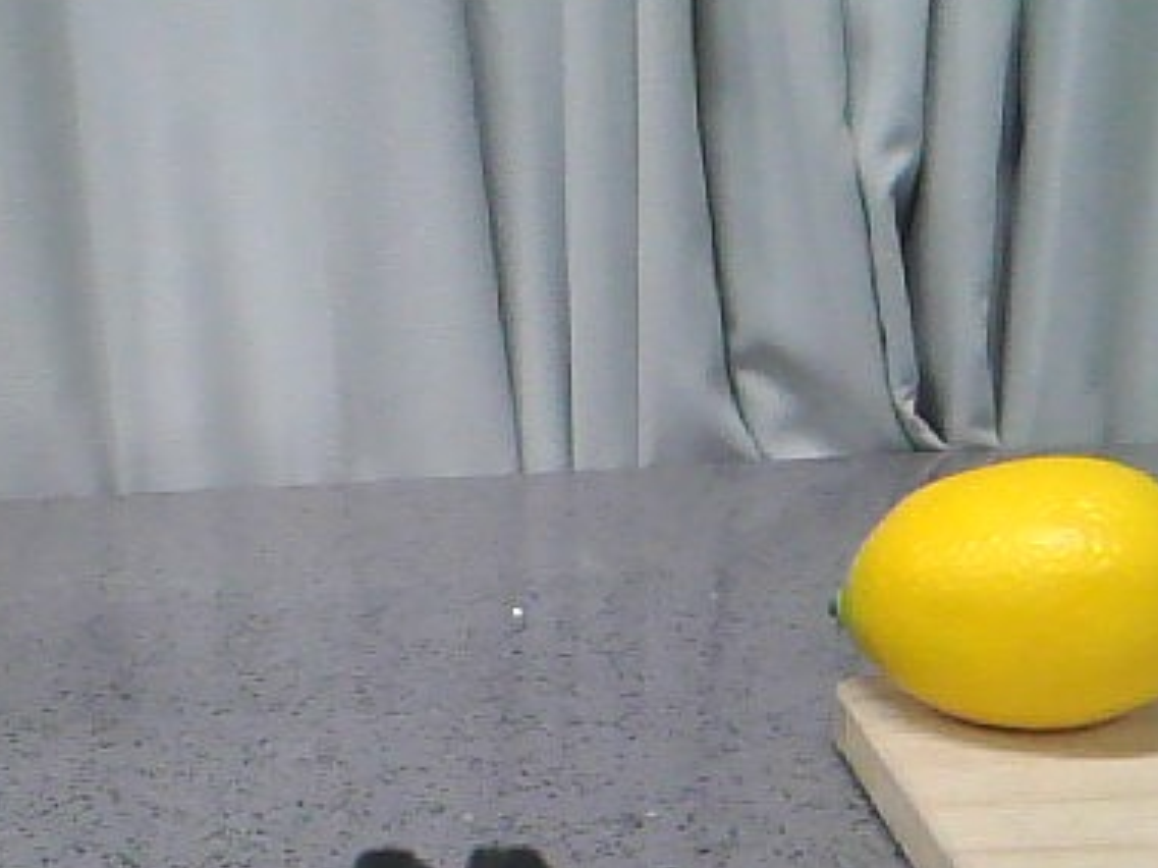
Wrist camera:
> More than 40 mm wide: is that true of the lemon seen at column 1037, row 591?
yep
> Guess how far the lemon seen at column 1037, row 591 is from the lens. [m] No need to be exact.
0.35 m
